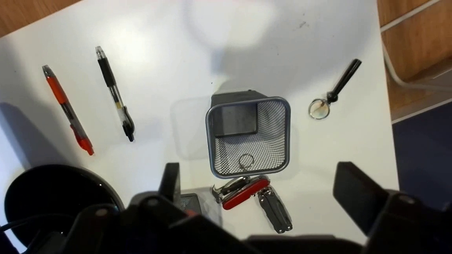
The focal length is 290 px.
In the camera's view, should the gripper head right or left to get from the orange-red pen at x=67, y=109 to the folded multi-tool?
right

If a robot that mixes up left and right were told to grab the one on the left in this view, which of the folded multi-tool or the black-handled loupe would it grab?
the black-handled loupe

